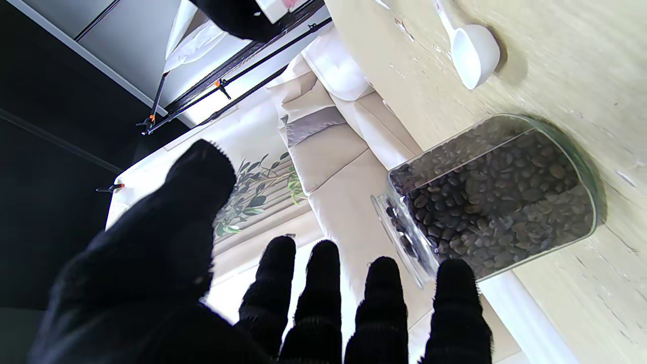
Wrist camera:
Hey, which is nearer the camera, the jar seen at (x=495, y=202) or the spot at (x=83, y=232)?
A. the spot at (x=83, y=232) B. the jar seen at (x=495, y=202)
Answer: B
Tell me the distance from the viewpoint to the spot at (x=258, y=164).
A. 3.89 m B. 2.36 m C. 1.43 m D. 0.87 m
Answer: D
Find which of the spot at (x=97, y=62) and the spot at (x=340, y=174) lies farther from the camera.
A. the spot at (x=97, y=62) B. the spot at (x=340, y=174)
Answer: A
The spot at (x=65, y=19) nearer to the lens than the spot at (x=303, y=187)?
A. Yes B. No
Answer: B
